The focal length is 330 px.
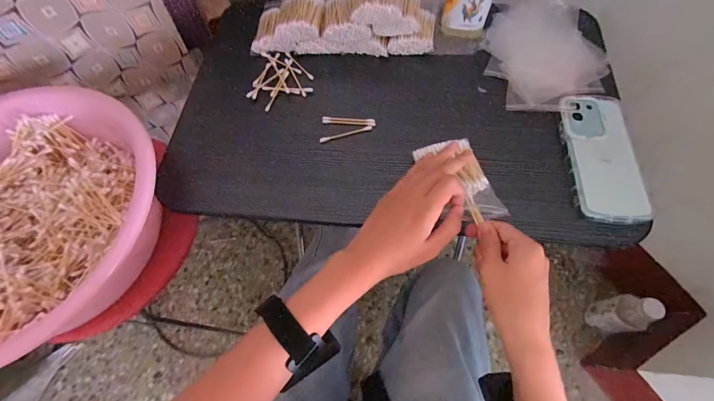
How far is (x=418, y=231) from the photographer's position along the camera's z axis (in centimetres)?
30.6

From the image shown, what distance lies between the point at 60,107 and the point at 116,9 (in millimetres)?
187

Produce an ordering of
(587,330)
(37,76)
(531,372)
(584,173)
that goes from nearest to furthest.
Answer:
(531,372), (584,173), (37,76), (587,330)

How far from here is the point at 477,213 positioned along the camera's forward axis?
34.3cm

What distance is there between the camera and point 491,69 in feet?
1.50

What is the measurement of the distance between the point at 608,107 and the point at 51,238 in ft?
2.33

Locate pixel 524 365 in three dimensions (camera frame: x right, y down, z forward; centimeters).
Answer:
(13.0, 12.8, 25.6)

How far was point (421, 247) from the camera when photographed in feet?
1.00

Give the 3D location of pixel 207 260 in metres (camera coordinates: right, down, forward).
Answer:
(-0.410, 0.166, 0.911)

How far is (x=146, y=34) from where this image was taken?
575mm

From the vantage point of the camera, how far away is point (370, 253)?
304mm

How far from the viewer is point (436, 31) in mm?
499

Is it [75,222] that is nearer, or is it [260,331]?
[260,331]

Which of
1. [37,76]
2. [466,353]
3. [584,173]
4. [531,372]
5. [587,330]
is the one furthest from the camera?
[587,330]

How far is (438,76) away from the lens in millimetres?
473

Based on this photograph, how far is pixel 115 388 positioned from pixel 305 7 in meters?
0.92

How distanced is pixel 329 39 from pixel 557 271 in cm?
75.9

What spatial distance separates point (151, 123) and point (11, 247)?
1.396 ft

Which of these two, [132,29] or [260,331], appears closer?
[260,331]

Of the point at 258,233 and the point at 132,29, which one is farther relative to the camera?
the point at 258,233

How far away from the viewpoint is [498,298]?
0.28 metres

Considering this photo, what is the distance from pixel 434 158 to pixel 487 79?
19.0cm

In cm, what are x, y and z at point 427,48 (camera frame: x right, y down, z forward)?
(10.0, -21.6, 47.0)
